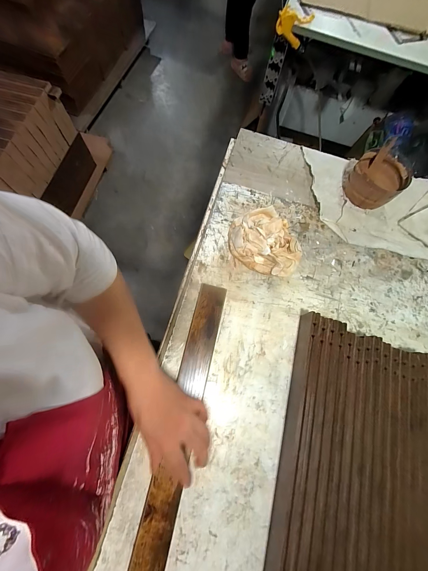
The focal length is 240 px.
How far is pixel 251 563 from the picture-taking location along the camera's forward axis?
1.085 feet

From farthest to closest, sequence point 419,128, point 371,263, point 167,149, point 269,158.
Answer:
point 167,149 → point 419,128 → point 269,158 → point 371,263

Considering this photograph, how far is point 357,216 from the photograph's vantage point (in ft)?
1.639

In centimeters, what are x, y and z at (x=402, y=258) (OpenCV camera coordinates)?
(38.7, -5.6, 48.3)

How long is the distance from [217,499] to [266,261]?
15.12 inches

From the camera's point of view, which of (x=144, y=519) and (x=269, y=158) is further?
(x=269, y=158)

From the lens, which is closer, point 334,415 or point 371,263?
point 334,415

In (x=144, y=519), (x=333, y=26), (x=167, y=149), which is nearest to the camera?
(x=144, y=519)

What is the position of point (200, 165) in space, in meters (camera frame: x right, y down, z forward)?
(-0.098, -0.877, 1.728)

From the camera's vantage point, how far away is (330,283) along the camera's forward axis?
45.5cm

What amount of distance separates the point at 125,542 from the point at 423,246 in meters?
0.723

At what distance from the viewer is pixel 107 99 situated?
1.827 m

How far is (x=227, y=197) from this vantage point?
0.492 m

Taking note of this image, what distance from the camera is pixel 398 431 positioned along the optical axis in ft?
1.157

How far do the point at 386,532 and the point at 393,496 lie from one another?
1.68 inches

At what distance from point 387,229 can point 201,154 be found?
61.46 inches

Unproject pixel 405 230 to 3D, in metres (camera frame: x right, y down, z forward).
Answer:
(0.404, -0.116, 0.497)

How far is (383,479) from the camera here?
1.086ft

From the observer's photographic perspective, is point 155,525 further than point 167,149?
No

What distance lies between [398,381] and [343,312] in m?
0.132

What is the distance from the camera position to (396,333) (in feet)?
1.443

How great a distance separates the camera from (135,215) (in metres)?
1.530

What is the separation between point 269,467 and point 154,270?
4.873 feet
